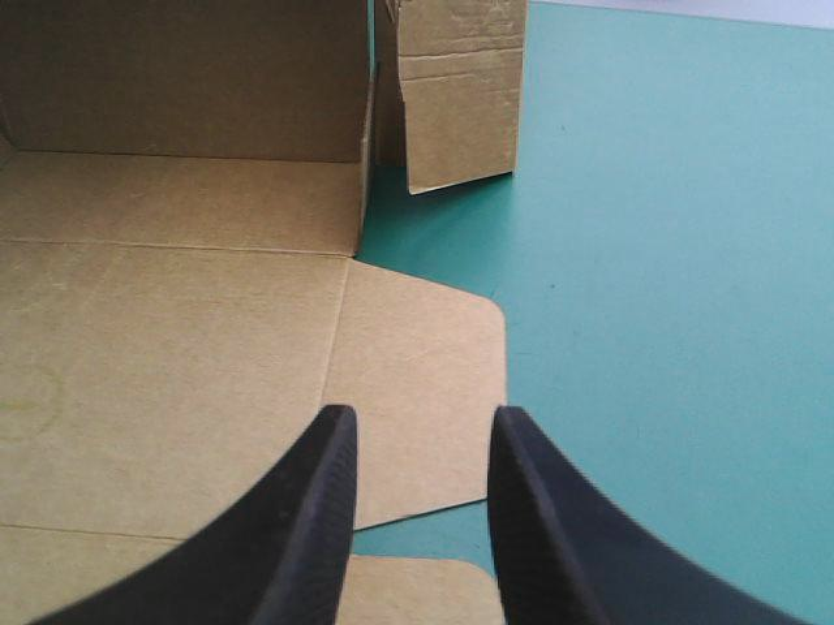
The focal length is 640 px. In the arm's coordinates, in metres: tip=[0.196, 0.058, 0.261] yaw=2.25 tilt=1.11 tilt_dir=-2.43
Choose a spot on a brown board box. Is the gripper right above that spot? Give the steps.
Brown board box: pixel (189, 305)
Where the gripper would land: below the image
Error right in the image ~ -0.143 m
Error up in the image ~ 0.185 m
Image right, in the arm's axes = (cos(yaw), sin(yaw)) = (cos(2.25), sin(2.25)) = (-0.628, 0.778)
Image up, in the arm's axes = (-sin(yaw), cos(yaw)) = (-0.778, -0.628)
Move = error right * image right + error up * image up = -0.143 * (-0.628, 0.778) + 0.185 * (-0.778, -0.628) = (-0.054, -0.227) m
Goal = tip + move = (0.196, 0.058) + (-0.054, -0.227) = (0.142, -0.169) m
Length of the move = sqrt((-0.054)**2 + (-0.227)**2) = 0.233 m
Lined up (within 0.02 m)? 0.233 >= 0.02, so no
